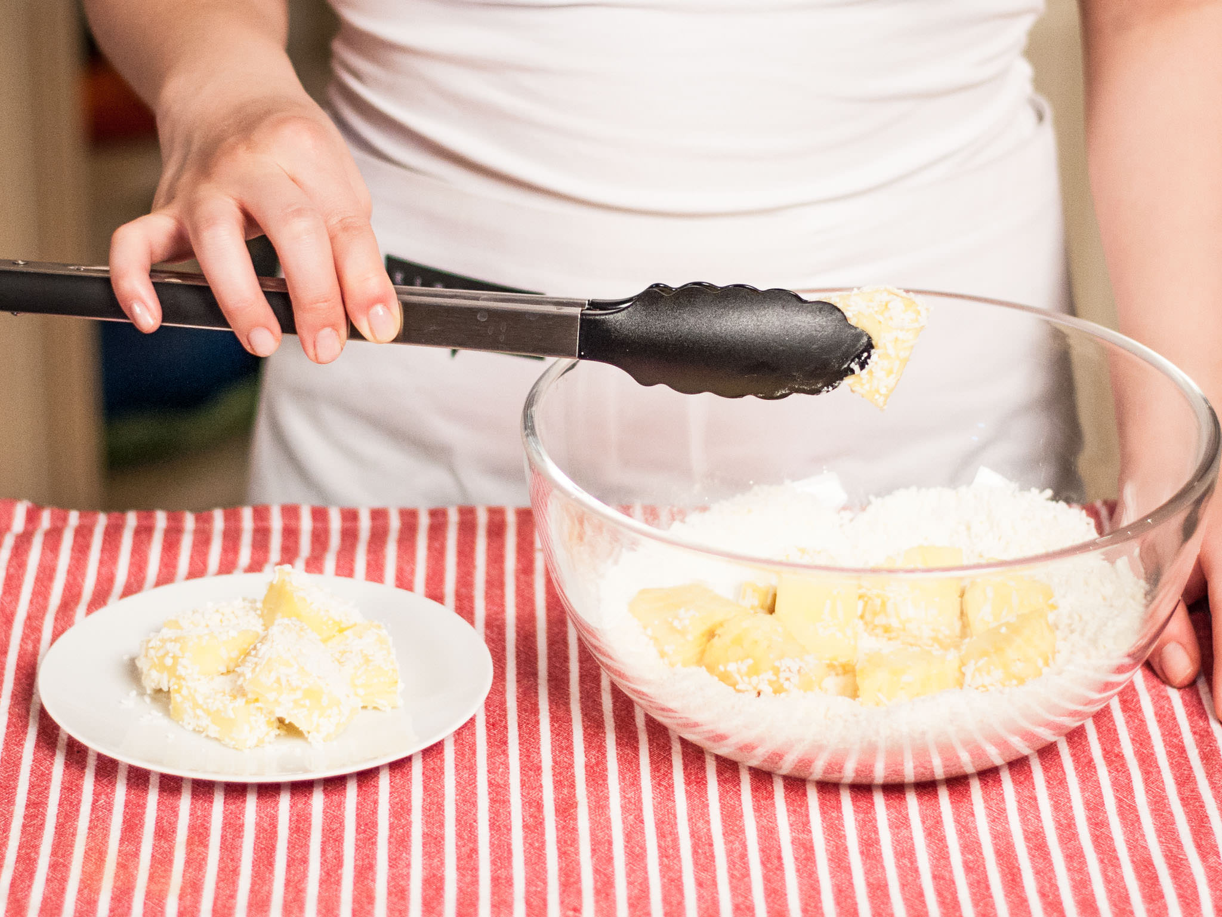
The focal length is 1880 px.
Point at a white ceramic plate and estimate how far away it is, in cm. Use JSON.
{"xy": [166, 746], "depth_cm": 67.2}
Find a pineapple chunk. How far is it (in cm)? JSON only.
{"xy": [298, 680], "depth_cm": 67.1}
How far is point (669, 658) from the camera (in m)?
0.673
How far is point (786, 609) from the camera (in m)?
0.643
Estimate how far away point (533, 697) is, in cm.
74.0
